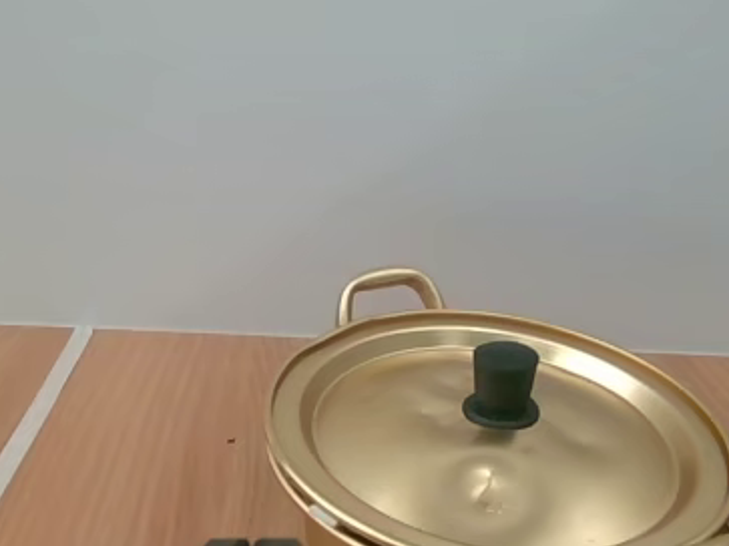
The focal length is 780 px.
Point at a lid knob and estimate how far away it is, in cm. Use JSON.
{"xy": [507, 364], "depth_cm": 27.2}
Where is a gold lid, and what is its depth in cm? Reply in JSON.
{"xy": [621, 478], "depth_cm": 26.7}
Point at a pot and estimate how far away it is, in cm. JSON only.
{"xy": [507, 484], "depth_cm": 25.7}
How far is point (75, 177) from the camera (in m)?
0.448
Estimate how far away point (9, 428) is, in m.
0.400
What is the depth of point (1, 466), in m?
0.373
